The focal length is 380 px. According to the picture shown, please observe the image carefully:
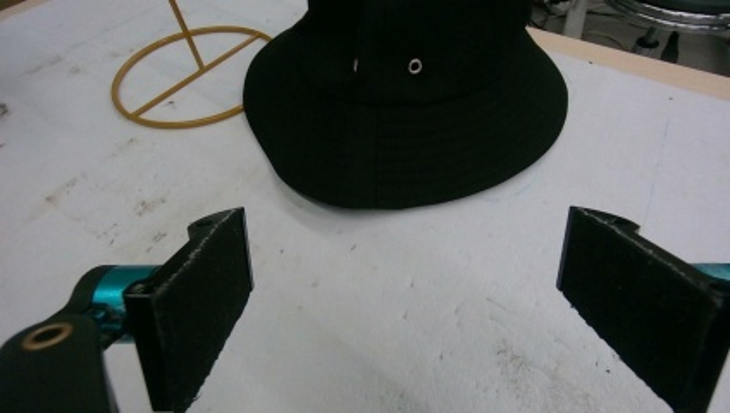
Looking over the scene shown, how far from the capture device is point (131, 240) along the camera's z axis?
0.24 m

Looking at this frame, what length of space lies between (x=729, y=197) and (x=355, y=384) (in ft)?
0.87

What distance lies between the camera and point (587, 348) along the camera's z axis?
0.19 metres

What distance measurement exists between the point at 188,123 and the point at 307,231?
151 millimetres

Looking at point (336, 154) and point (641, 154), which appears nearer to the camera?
point (336, 154)

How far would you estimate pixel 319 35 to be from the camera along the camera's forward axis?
0.807ft

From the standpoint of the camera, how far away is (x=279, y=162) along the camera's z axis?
0.869ft

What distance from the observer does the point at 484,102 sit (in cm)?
25.5

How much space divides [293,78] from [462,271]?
18.1cm

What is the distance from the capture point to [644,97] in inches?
12.05

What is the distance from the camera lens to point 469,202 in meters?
0.25

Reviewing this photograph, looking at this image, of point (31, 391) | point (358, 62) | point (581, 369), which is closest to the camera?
point (31, 391)

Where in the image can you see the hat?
[405,104]

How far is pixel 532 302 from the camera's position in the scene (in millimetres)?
205

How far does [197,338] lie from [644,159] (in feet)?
1.01

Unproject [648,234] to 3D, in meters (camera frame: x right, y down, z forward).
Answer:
(0.174, 0.018, 0.227)

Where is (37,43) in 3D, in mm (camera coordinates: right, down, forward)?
(-352, -174, 399)

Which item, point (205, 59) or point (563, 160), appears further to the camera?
point (205, 59)
